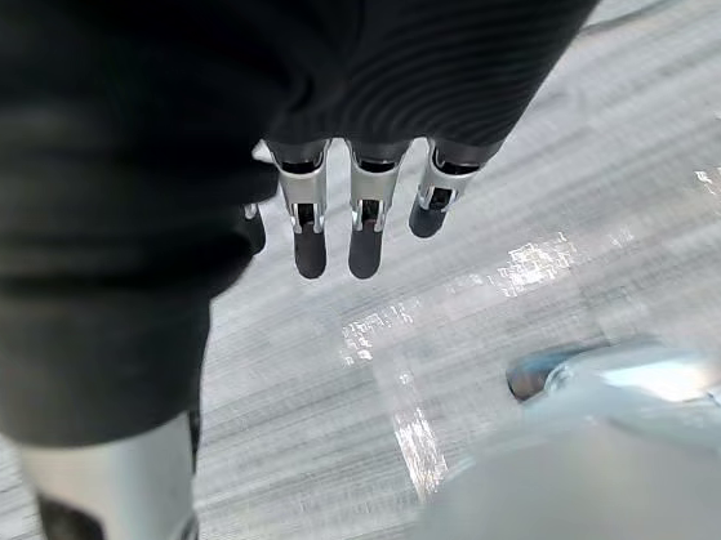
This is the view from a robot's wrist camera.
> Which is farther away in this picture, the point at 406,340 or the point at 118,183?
The point at 406,340.
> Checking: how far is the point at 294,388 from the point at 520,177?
Approx. 45.2 centimetres.
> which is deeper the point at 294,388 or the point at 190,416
The point at 294,388.
